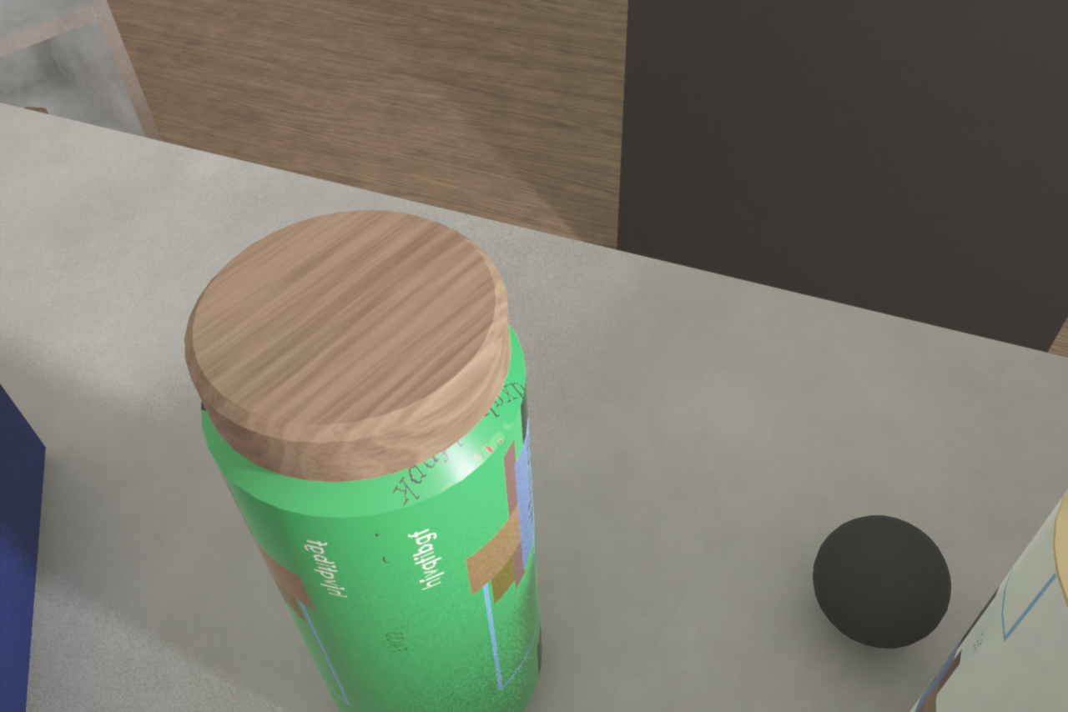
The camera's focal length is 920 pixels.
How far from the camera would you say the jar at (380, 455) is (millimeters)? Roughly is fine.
The camera is 150 mm from the jar at (380, 455).
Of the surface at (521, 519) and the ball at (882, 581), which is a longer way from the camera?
The ball at (882, 581) is the farther one.
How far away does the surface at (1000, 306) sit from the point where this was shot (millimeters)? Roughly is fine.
It's 1350 mm away.
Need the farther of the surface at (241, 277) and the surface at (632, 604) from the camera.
The surface at (632, 604), by depth.
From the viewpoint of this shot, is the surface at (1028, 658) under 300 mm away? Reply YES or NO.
YES
